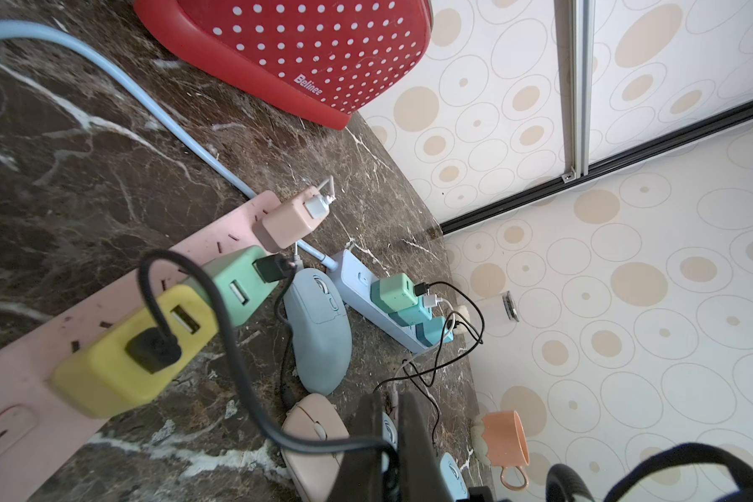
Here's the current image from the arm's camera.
**Question:** With fake shallow focus locked on the nearest part of the scene, which of the green adapter at pixel <242, 287> or the black plug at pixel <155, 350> would look crisper?
**Answer:** the black plug

**Question:** Zoomed in at the top of this image and scrolling down, which of the yellow adapter at pixel <105, 383> or the green adapter at pixel <242, 287> comes into view first?
**Answer:** the green adapter

**Question:** In a camera frame with z pointing forward, is the z-offset from the yellow adapter at pixel <105, 383> to the green adapter at pixel <242, 287> negative or positive?
**Answer:** positive

**Question:** If y coordinates were measured upward from the bottom edge of the photo, which of the green adapter at pixel <242, 287> or the yellow adapter at pixel <105, 383> would have the smaller y?
**Answer:** the yellow adapter

**Question:** On a round trip from its current spot to the yellow adapter at pixel <105, 383> and back, does the gripper's outbound leg head left in the camera view?
**Answer:** yes

**Question:** Which half of the photo could you skip when looking for the black plug, left or right?
**Answer:** right

